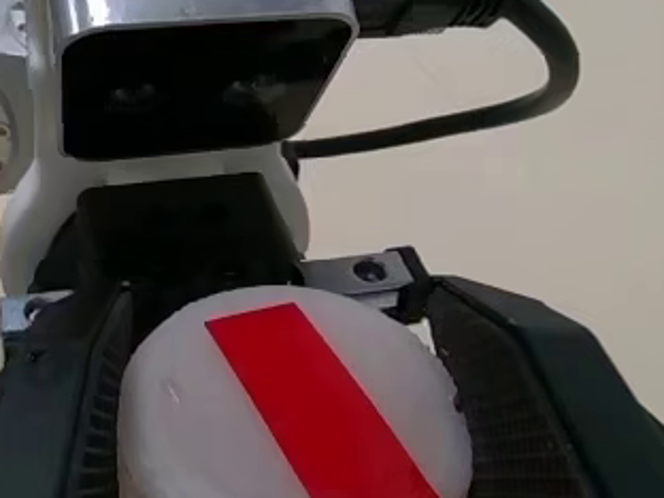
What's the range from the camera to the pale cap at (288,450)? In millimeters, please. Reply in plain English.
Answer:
In camera coordinates, the pale cap at (288,450) has a depth of 83mm.
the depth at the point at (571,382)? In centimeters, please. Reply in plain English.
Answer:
The point at (571,382) lies at roughly 8cm from the camera.
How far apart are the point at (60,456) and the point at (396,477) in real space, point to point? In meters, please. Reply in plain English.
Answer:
Taking depth into account, the point at (60,456) and the point at (396,477) are 0.03m apart.
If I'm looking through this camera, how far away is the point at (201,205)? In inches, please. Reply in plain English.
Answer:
The point at (201,205) appears at a camera distance of 6in.
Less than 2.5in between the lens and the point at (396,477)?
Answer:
Nope
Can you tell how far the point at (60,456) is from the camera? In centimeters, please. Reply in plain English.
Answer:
The point at (60,456) lies at roughly 7cm from the camera.
